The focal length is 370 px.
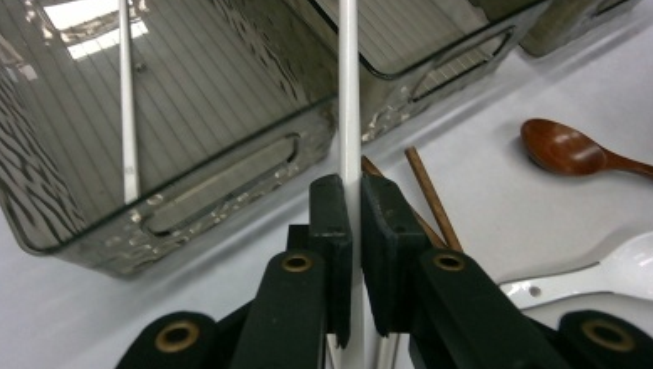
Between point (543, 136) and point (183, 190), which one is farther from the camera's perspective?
point (543, 136)

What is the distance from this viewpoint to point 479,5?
28.6cm

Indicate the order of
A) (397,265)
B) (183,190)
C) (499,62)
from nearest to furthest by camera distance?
1. (397,265)
2. (183,190)
3. (499,62)

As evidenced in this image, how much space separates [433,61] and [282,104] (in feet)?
0.35

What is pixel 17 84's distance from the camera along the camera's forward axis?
23.9 centimetres

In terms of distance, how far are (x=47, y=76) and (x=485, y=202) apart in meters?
0.31

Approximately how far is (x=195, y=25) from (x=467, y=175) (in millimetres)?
230

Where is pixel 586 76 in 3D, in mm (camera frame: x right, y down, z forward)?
(218, -91, 306)

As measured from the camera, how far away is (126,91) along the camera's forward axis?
24.2cm

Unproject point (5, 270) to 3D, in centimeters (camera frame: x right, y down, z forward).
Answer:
(-17.6, 4.7, 19.6)

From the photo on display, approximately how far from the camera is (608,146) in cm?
27.9

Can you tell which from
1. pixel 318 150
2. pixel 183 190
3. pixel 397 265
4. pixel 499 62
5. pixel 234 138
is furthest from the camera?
pixel 499 62

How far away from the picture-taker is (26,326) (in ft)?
0.61

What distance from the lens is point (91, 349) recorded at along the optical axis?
18.6 centimetres

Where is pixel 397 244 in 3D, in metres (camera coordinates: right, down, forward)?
(0.014, 0.012, 0.072)

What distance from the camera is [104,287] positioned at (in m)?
0.20

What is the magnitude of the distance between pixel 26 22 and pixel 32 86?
0.193ft

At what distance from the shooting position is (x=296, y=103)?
0.26 m

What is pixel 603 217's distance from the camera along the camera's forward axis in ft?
0.83

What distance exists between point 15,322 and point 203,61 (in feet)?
0.63

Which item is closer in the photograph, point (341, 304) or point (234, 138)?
point (341, 304)

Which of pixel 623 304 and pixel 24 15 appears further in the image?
pixel 24 15
